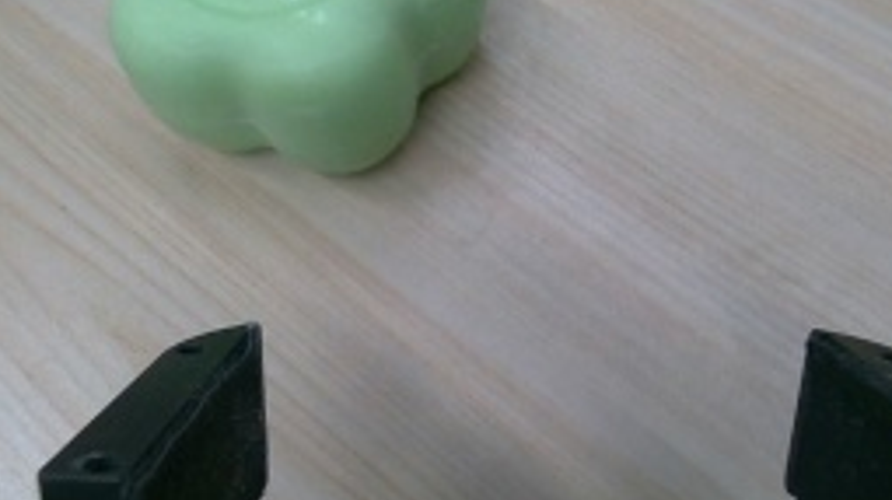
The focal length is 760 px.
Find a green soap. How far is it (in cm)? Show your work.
Position in the image: (295, 15)
Edges: (113, 34), (477, 34)
Apparent size = 477 - 113 = 364 px
Actual size ≈ 6.2 cm
Depth = focal length × actual size / apparent size = 760 × 6.2 / 364 = 12.9 cm
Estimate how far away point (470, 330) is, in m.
0.14
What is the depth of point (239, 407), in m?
0.08
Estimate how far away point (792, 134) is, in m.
0.14
